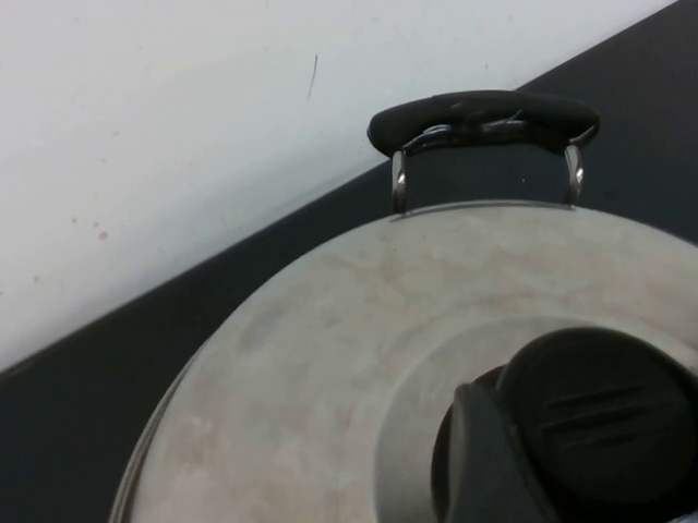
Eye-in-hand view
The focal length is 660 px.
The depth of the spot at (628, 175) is 19.4 inches.
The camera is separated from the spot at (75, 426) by 15.3 inches.
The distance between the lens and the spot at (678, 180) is 19.1 inches.
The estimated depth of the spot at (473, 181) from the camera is 19.6 inches.
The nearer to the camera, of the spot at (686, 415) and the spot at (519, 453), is the spot at (519, 453).
